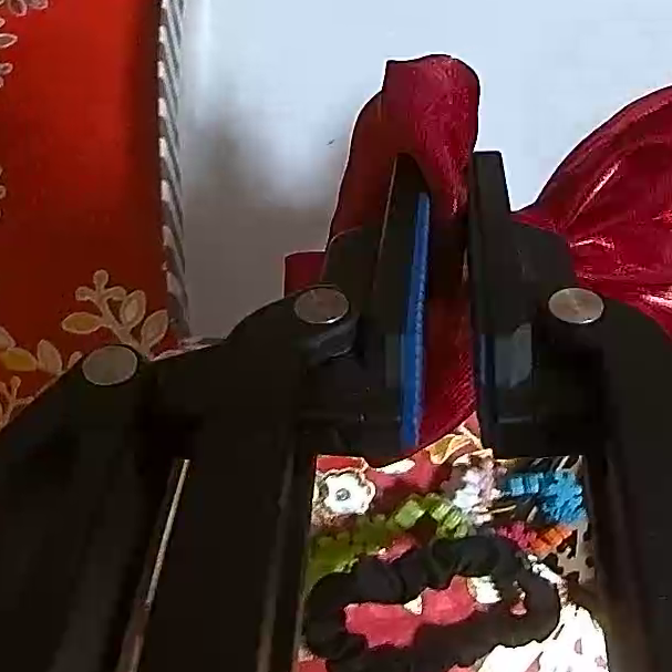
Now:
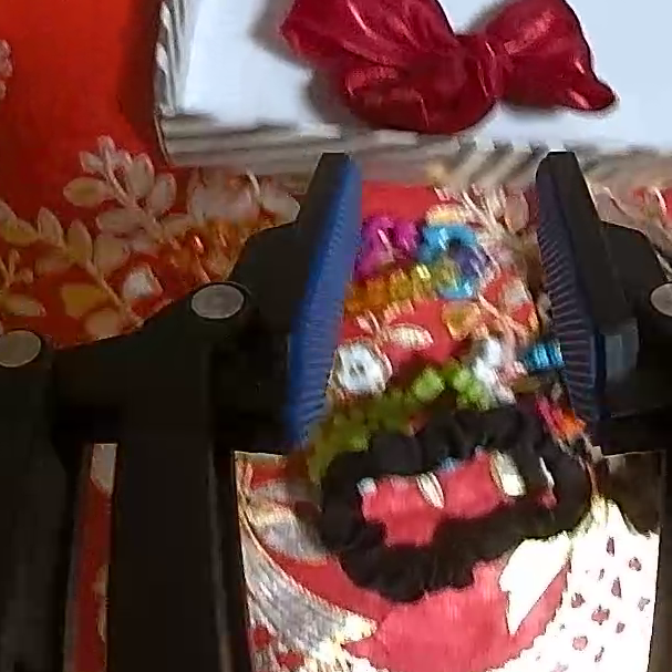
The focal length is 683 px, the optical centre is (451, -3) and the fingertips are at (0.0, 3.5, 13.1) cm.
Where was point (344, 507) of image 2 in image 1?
[329, 622]
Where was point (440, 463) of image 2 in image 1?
[417, 590]
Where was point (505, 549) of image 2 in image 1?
[479, 655]
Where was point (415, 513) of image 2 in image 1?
[396, 621]
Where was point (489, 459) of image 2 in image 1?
[466, 580]
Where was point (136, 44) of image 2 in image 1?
[127, 175]
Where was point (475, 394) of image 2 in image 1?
[453, 523]
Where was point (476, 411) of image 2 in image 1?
[453, 539]
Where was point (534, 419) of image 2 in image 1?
[508, 547]
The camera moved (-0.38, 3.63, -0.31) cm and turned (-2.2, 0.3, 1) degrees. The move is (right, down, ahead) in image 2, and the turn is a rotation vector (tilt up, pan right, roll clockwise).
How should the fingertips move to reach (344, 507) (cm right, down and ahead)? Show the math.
In image 1: (329, 622)
Lens distortion: too large to triangulate
Depth by eye: about 12.6 cm
Right of the camera: about -2.5 cm
Down from the camera: about 12.0 cm
Offset = (right, down, depth) - fingertips = (-2.5, 12.0, 12.6) - (0.0, 3.5, 13.1) = (-2.5, 8.5, -0.5) cm
Would the fingertips close on that exact spot? no
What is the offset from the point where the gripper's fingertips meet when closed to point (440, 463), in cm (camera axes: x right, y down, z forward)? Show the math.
In image 1: (417, 590)
Lens distortion: too large to triangulate
Depth by eye: about 13.2 cm
Right of the camera: about -0.3 cm
Down from the camera: about 10.8 cm
Offset = (right, down, depth) - fingertips = (-0.3, 10.8, 13.2) - (0.0, 3.5, 13.1) = (-0.3, 7.3, 0.1) cm
Would the fingertips close on that exact spot? no
